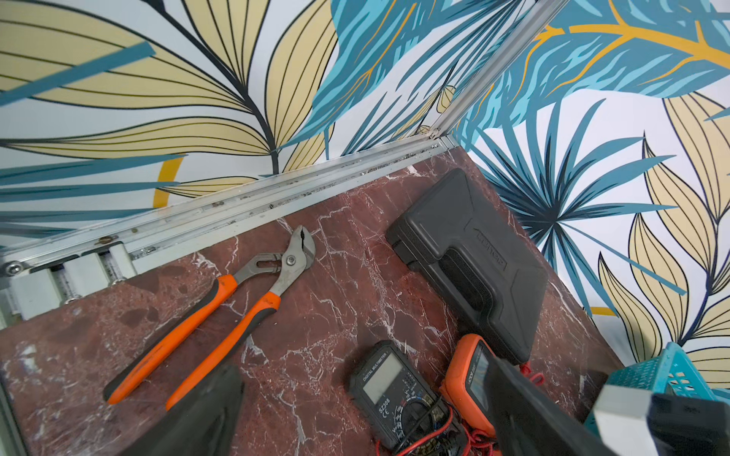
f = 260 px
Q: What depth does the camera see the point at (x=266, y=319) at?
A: About 25.7cm from the camera.
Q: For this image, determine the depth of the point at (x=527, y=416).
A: Roughly 7.1cm from the viewpoint.
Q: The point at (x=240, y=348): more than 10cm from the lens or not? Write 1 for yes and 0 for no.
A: 1
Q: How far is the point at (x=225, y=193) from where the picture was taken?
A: About 34.1cm.
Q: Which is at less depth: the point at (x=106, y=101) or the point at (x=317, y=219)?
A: The point at (x=106, y=101), I think.
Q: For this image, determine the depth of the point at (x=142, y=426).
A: Maybe 18.7cm.
